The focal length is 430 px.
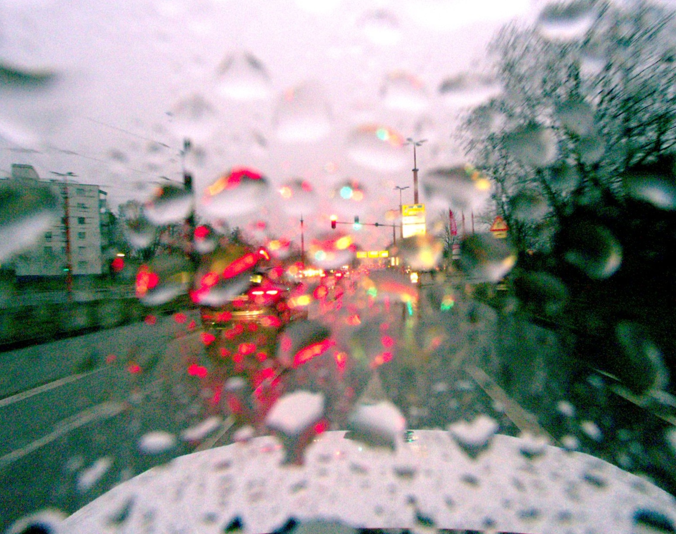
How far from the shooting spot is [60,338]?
10.6 metres

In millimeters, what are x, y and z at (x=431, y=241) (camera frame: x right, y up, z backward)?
(8483, 2202, -37332)

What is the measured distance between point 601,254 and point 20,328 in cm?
2293

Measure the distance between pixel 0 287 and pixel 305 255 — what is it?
153 ft

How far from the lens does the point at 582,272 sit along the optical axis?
55.3ft

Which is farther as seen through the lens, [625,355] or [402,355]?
[402,355]

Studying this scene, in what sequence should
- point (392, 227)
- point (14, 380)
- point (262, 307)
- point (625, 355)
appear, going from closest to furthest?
point (14, 380) → point (625, 355) → point (262, 307) → point (392, 227)

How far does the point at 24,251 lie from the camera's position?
3132 inches

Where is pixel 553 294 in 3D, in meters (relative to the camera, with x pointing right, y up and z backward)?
(8.86, -1.09, -16.76)

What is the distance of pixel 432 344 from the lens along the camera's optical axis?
36939 millimetres

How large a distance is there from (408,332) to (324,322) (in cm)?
2648

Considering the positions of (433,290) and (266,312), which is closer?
(266,312)

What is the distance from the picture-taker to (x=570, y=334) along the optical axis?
9276 millimetres

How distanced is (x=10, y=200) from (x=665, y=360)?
99.7 metres

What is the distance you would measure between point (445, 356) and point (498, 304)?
21.6 metres

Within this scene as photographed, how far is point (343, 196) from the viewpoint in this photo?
125 feet

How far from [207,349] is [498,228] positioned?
14.5 m

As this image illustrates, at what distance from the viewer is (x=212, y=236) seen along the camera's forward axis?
9.00 m

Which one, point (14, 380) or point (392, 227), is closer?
point (14, 380)

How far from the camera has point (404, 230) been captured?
37671 millimetres

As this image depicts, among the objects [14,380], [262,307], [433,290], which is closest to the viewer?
[14,380]

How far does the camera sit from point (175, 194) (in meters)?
30.7

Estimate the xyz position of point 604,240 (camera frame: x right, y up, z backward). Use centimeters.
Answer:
(1606, 157, -2438)
